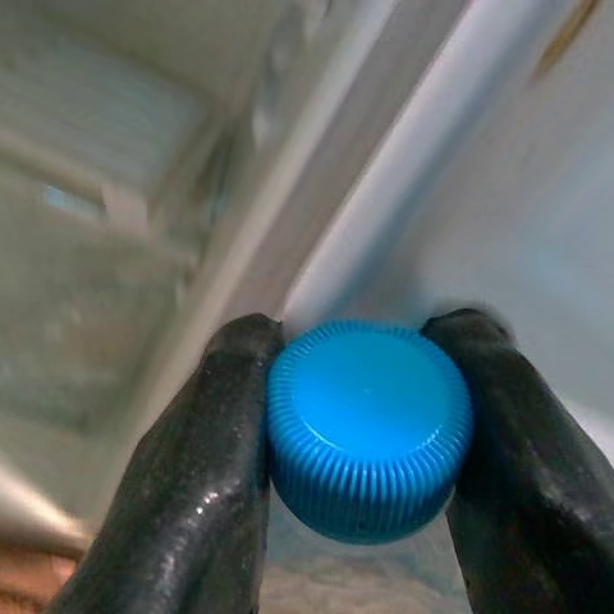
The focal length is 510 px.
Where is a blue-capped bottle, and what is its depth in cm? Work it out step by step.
Location: (370, 424)
Endpoints: (370, 322), (370, 544)
Size in pixels = 544 − 322 = 222 px
True size ≈ 3.1 cm
Depth = focal length × true size ÷ size in pixels = 510 × 3.1 ÷ 222 = 7.1 cm
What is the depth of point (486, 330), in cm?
8.0
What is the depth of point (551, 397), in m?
0.07
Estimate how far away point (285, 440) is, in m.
0.07
